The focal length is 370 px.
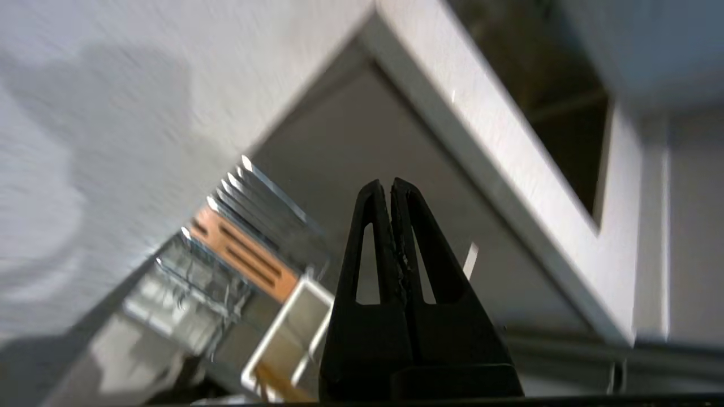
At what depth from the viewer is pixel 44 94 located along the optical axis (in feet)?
0.676

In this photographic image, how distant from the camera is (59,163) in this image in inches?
7.98
